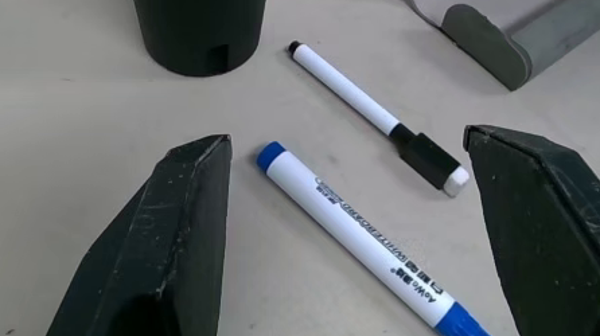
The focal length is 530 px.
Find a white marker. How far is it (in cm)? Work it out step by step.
Location: (310, 191)
Edges: (378, 279), (401, 253)
Apparent span = √((401 − 378)² + (279 − 253)²) = 35 px
Actual span ≈ 1.2 cm
Depth = focal length × actual span / apparent span = 530 × 1.2 / 35 = 18.2 cm
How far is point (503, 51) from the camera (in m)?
0.248
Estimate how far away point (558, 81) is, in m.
0.262
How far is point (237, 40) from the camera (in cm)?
23.0
